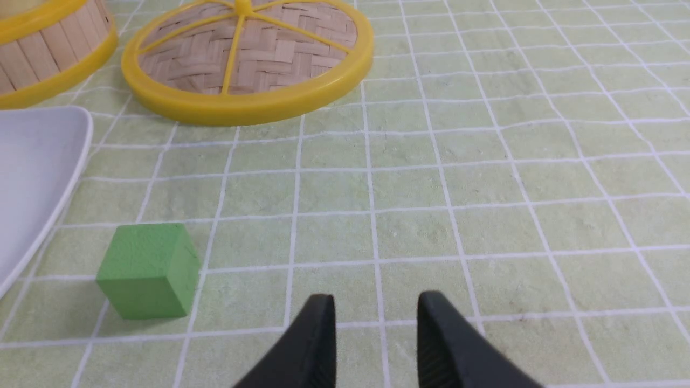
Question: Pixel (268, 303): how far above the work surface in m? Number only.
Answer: 0.00

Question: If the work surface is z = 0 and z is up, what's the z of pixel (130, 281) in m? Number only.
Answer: 0.03

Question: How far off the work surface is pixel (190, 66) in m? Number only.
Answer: 0.02

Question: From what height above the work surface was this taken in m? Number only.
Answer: 0.21

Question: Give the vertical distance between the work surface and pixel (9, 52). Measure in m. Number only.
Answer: 0.05

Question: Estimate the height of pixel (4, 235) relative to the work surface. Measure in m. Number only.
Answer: 0.00

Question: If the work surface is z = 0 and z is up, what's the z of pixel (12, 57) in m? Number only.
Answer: 0.04

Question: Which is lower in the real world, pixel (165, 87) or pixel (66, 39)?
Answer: pixel (165, 87)

